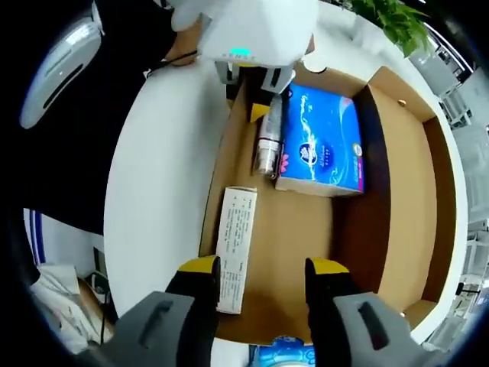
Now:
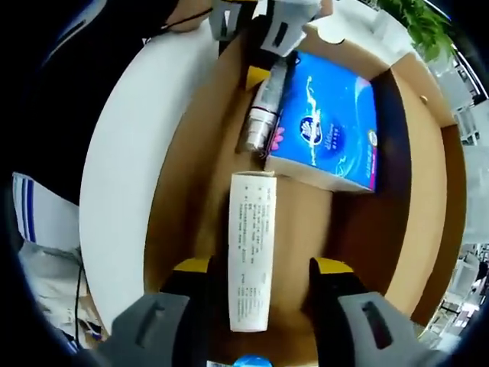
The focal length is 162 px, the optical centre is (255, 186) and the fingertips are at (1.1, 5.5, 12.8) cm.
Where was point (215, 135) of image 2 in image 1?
[234, 164]
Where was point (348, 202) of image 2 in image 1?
[346, 204]
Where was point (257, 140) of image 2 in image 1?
[267, 165]
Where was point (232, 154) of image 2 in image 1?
[247, 177]
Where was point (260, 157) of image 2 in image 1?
[271, 178]
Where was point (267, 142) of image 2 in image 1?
[276, 166]
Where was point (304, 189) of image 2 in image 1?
[308, 198]
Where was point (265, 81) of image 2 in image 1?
[266, 114]
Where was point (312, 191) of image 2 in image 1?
[314, 199]
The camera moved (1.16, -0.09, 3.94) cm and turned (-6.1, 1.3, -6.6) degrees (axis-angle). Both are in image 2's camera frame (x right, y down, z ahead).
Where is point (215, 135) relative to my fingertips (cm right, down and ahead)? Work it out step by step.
Same point in image 1: (234, 164)
Lens distortion: too large to triangulate
Estimated depth ~ 14.1 cm
Right of the camera ~ -3.7 cm
Down from the camera ~ -4.7 cm
From the fingertips = (right, down, depth) - fingertips = (-3.7, -4.7, 14.1) - (1.1, 5.5, 12.8) = (-4.8, -10.2, 1.3) cm
Between the fingers? no
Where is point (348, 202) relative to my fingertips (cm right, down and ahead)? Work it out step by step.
Same point in image 1: (346, 204)
Lens distortion: too large to triangulate
Estimated depth ~ 15.1 cm
Right of the camera ~ 9.9 cm
Down from the camera ~ 1.8 cm
From the fingertips = (right, down, depth) - fingertips = (9.9, 1.8, 15.1) - (1.1, 5.5, 12.8) = (8.8, -3.7, 2.3) cm
Between the fingers? no
